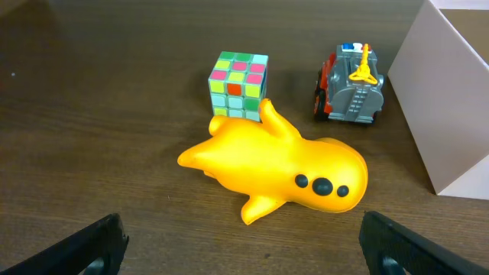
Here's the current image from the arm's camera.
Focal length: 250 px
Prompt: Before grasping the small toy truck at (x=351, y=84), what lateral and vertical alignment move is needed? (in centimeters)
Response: 10 cm right / 2 cm up

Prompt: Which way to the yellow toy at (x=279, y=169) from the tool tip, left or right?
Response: right

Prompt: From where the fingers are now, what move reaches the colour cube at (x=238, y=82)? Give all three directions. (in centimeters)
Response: 1 cm left / 1 cm up / 18 cm forward

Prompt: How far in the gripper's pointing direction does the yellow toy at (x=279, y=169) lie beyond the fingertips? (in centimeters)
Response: ~9 cm

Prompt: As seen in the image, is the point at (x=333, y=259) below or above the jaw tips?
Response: below

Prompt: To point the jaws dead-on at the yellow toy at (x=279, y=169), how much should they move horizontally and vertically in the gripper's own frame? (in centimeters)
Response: 3 cm right / 3 cm down

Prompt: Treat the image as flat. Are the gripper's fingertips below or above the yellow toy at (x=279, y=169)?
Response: below

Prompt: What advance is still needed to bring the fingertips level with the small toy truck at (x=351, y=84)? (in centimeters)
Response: ~16 cm

